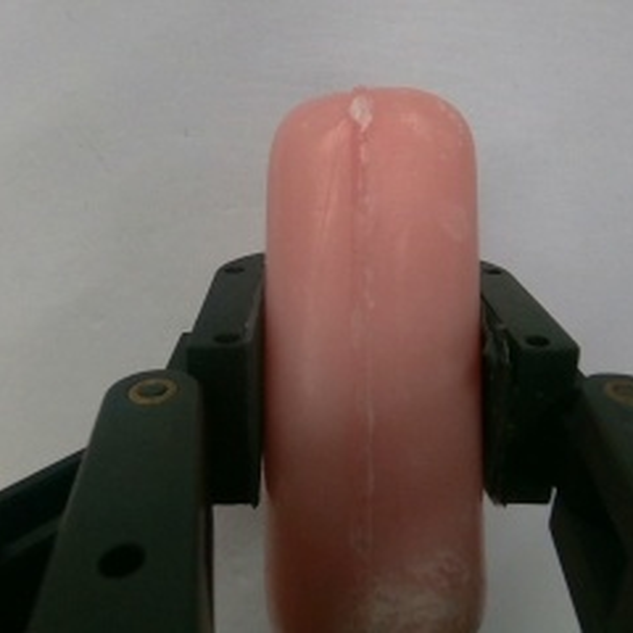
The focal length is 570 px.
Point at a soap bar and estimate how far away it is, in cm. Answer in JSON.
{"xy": [370, 283], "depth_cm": 7.6}
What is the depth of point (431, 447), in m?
0.077
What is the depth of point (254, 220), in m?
0.128
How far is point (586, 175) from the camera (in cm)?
13.0
